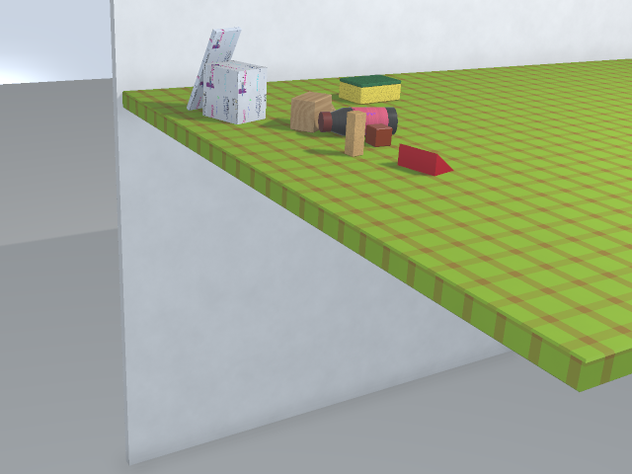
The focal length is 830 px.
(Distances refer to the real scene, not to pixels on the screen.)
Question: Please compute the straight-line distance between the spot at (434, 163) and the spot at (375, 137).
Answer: approximately 0.143 m

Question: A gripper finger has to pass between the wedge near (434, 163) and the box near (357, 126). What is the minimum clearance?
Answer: approximately 0.060 m

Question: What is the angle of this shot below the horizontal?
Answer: approximately 21 degrees

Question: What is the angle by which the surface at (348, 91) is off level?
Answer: approximately 90 degrees

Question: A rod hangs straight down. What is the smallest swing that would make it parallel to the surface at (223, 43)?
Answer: approximately 24 degrees

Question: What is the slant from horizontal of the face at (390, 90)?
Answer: approximately 89 degrees

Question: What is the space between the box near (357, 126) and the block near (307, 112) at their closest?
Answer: approximately 0.111 m

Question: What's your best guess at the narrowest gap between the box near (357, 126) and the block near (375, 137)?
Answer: approximately 0.043 m

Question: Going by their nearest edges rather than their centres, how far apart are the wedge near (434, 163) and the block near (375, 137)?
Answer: approximately 0.073 m

